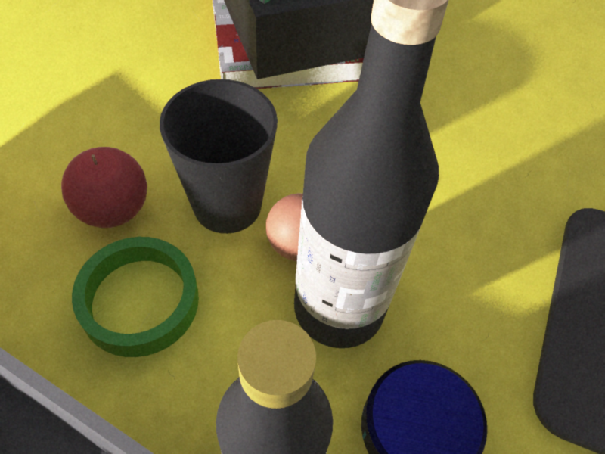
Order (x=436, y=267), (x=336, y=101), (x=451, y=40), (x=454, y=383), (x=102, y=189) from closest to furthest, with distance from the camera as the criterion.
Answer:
(x=454, y=383) < (x=102, y=189) < (x=436, y=267) < (x=336, y=101) < (x=451, y=40)

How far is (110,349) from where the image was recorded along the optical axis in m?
0.456

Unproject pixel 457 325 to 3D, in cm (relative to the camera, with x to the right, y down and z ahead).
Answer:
(12.8, 8.1, 49.0)

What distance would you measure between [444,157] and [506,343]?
19.4 cm

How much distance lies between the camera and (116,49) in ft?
2.119

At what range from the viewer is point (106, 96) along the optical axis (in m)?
0.608

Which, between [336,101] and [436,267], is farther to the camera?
[336,101]

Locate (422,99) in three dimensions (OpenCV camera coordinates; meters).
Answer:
(0.126, -0.134, 0.627)

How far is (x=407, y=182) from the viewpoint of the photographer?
1.015 feet

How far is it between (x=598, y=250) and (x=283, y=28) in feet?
1.132

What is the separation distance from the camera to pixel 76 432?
0.428 metres

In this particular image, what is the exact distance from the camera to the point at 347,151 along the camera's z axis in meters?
0.303

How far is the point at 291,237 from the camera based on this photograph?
0.474m

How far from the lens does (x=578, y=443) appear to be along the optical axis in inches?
17.20

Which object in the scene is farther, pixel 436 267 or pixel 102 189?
pixel 436 267

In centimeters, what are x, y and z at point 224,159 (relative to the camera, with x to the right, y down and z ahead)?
(-7.0, -6.1, 53.7)

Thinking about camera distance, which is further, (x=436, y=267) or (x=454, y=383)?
(x=436, y=267)

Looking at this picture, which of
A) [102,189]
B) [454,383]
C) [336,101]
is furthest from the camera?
[336,101]

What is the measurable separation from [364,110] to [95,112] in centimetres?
39.3

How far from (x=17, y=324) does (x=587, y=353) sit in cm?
45.1

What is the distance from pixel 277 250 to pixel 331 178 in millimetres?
184

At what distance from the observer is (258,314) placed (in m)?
0.487

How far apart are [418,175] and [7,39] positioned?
1.759 ft
